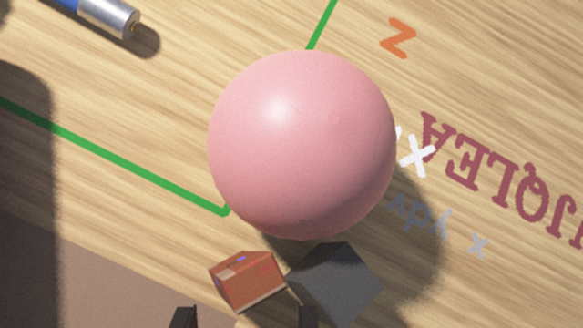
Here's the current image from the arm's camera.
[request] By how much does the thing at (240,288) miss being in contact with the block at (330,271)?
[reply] ~1.2cm
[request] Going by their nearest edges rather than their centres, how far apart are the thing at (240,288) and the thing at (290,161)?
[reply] ~0.7cm
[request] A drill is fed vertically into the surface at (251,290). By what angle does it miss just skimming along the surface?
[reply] ~90°
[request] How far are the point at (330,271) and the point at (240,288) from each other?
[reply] ~4.5cm
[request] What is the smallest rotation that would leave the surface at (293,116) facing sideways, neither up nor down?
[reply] ~67°
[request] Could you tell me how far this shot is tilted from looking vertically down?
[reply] ~18°
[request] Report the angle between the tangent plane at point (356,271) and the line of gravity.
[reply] ~90°
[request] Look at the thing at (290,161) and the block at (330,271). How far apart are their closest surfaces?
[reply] ~0.5cm
